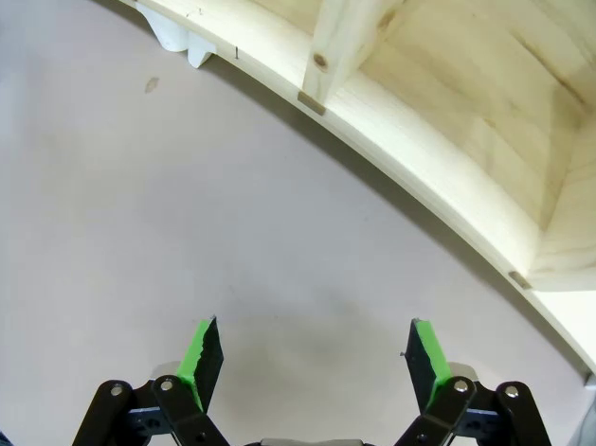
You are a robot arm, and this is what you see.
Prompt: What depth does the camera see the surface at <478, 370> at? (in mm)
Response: 254

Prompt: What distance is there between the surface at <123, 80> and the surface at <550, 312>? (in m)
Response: 0.422

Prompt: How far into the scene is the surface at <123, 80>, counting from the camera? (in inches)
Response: 10.5

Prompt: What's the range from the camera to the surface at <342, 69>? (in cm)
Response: 18.2

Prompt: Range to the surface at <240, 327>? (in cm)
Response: 24.2

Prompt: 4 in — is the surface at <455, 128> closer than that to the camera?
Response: no

